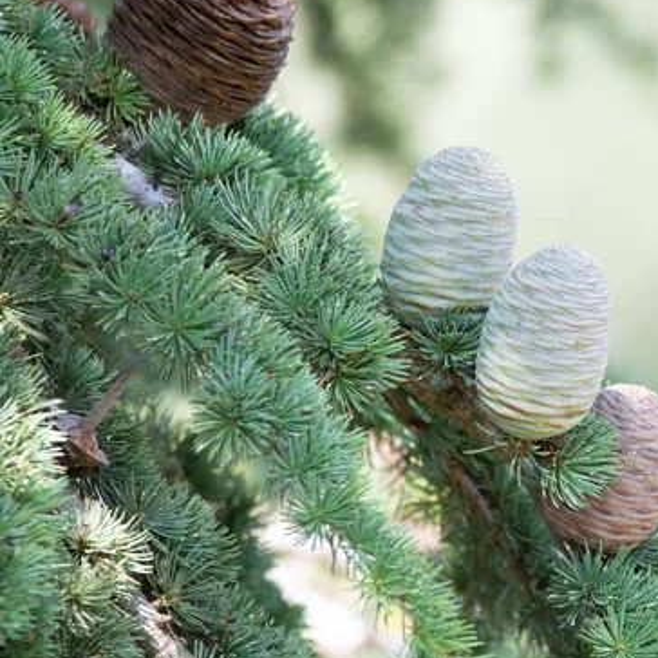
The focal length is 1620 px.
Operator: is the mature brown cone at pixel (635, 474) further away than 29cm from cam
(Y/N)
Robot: Y
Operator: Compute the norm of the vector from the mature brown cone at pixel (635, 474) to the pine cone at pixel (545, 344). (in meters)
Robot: 0.065m
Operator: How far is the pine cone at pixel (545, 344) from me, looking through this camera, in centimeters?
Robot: 59.5cm
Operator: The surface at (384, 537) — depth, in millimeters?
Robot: 539mm
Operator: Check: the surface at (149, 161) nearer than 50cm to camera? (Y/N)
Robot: N
